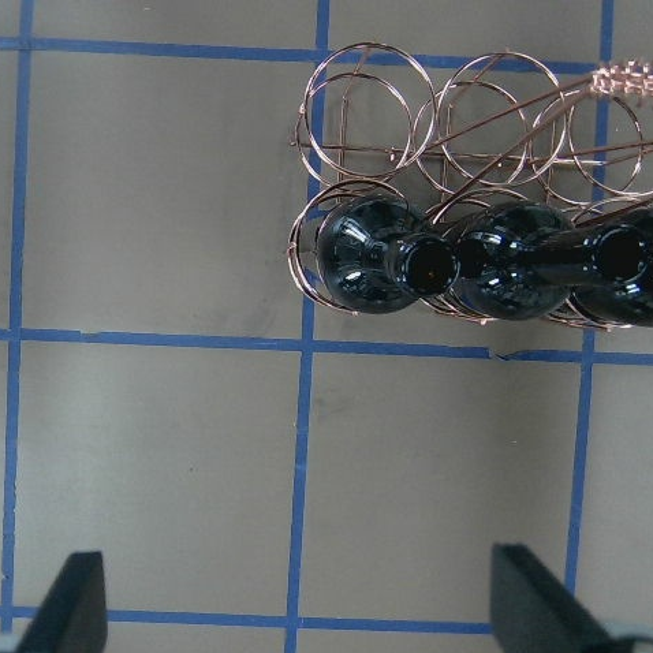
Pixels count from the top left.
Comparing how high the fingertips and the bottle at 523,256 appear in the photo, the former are lower.
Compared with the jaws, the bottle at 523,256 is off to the right.
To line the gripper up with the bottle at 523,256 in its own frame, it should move 13.9 cm to the right and 7.6 cm up.
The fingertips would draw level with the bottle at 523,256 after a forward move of 19.6 cm.
